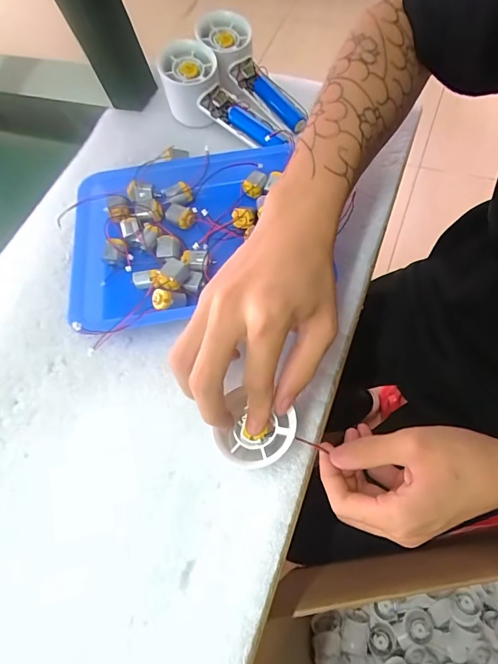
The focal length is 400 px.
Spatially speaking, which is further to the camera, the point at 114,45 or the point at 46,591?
the point at 114,45

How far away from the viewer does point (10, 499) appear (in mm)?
317

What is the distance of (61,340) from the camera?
14.51 inches

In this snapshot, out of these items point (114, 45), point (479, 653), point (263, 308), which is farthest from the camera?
point (479, 653)

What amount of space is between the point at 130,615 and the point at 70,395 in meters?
0.164

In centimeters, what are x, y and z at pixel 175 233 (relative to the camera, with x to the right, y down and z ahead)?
(-6.4, -9.4, 40.2)

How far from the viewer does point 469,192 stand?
4.271 feet

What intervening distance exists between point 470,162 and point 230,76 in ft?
3.693

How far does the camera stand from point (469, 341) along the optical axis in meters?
0.463

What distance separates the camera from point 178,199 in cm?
40.1

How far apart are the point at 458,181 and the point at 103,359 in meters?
1.353

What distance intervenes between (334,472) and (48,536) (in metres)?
0.203

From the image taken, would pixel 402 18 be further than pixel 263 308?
Yes

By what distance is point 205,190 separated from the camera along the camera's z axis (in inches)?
16.50

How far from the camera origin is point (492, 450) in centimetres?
23.8

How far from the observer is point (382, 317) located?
506mm

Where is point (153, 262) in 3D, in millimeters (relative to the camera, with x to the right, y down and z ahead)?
(-79, -62, 377)

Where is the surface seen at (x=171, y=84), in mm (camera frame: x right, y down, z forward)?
(-70, -247, 424)

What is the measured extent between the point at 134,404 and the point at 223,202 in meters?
0.224

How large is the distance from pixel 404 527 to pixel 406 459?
1.61 inches

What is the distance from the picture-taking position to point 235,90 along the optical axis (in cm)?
47.2

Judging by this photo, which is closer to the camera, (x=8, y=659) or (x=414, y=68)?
(x=8, y=659)

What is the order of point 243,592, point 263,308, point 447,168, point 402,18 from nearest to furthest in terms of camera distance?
point 263,308
point 243,592
point 402,18
point 447,168
